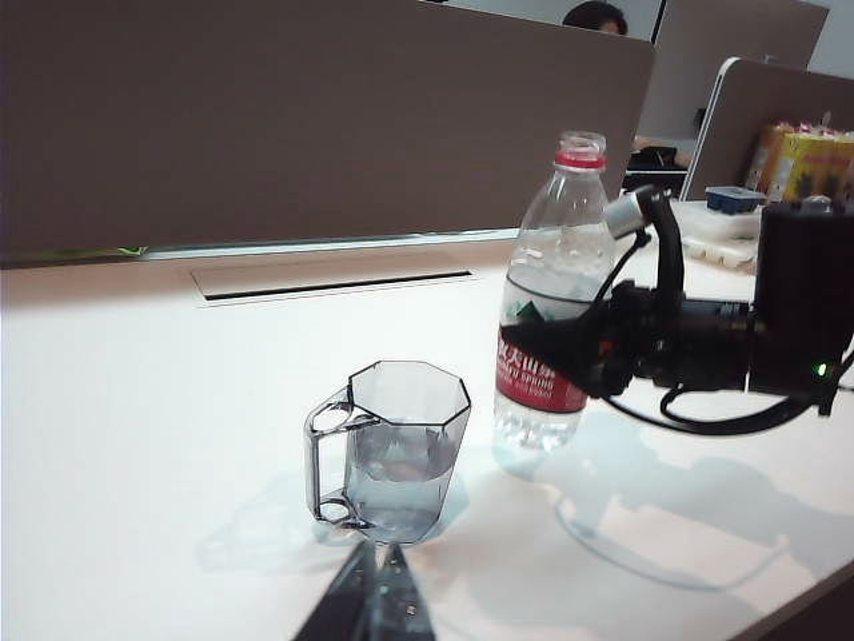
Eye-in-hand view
Approach-axis distance from fingertips to the mug at [407, 407], please. Measure in inches. Leave out the unit.
10.9
